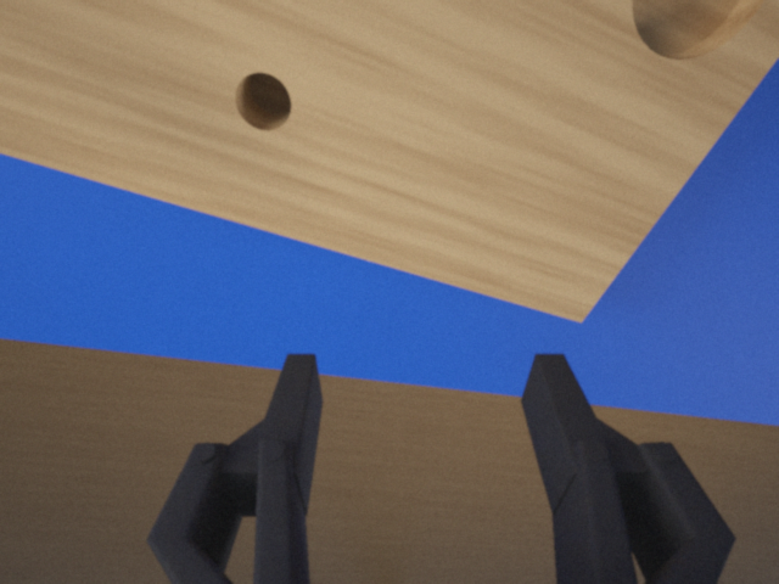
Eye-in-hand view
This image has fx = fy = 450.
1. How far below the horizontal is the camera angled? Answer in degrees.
around 56 deg
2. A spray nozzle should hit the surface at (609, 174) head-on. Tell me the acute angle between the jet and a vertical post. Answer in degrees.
around 0 deg
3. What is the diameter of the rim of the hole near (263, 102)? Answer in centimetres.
around 1.6 centimetres
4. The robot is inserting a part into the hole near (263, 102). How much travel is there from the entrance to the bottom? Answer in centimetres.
around 2.3 centimetres
